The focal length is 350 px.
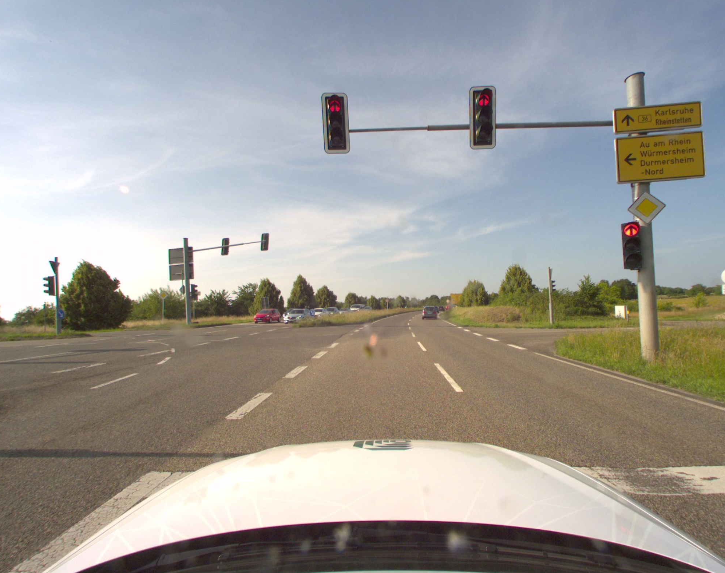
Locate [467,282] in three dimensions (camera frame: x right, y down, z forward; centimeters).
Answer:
(2304, -75, 7564)

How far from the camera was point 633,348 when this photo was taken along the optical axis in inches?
344

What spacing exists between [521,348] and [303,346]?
833cm

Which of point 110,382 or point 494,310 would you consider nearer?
point 110,382

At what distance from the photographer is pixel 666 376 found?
260 inches

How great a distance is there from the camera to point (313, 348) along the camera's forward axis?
13378mm

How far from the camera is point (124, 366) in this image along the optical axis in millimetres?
9824

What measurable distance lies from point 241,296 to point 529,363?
77.5 m

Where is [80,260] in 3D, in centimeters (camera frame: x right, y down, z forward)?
(-3098, -276, 4062)

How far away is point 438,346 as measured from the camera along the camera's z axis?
1335 cm

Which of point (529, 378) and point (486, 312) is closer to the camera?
point (529, 378)

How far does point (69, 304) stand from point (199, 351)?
3552 centimetres

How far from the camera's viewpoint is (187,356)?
38.7ft

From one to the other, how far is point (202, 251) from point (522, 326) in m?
25.6

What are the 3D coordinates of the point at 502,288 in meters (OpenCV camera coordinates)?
(18.00, 0.32, 44.46)

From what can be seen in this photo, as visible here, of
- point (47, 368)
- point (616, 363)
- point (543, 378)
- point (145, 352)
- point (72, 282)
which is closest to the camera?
point (543, 378)

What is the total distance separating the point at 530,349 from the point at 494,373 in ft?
17.3

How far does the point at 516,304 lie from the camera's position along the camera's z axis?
30913 millimetres

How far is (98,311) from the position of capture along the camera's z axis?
39277 mm

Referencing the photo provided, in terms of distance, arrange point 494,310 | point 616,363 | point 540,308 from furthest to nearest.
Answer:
point 494,310 > point 540,308 > point 616,363

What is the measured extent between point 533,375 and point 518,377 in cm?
43

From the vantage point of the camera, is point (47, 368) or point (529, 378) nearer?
point (529, 378)

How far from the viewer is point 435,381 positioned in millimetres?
7012
